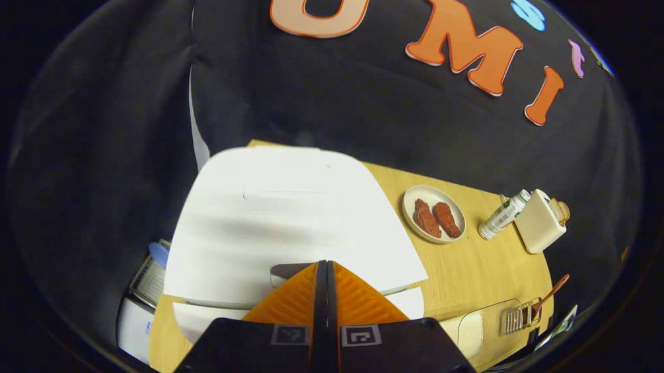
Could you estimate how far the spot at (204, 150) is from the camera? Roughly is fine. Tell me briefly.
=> Roughly 32 inches.
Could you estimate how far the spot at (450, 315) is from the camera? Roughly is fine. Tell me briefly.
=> Roughly 12 inches.
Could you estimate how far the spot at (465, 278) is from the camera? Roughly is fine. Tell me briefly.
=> Roughly 15 inches.
